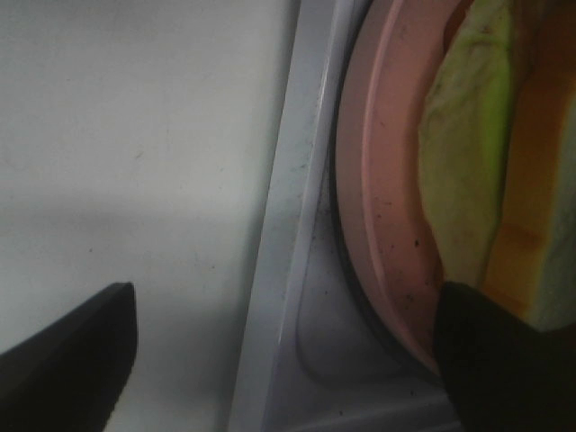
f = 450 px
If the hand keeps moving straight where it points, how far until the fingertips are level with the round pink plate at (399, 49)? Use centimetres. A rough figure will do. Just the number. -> 8
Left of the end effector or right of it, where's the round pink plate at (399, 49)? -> right
